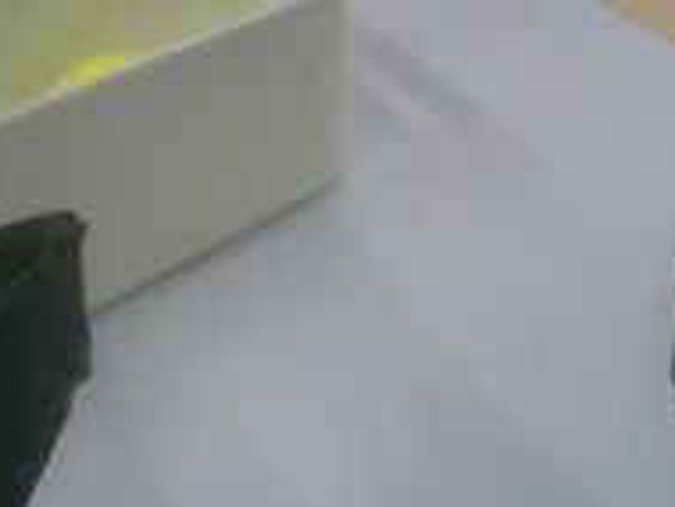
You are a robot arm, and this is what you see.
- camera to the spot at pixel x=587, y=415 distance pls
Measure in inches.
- The spot at pixel x=587, y=415 sits 9.6 inches from the camera.
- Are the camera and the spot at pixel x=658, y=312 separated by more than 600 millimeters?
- No.
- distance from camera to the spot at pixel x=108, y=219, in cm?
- In camera coordinates, the spot at pixel x=108, y=219 has a depth of 24.5 centimeters.
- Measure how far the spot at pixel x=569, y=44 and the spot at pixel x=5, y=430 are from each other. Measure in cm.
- Measured in 3D, the distance from the spot at pixel x=569, y=44 to the spot at pixel x=5, y=430 is 34.8 centimeters.
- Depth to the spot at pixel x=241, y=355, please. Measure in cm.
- Measured from the camera, the spot at pixel x=241, y=355 is 26.4 centimeters away.
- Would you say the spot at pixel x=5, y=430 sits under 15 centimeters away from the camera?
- Yes.
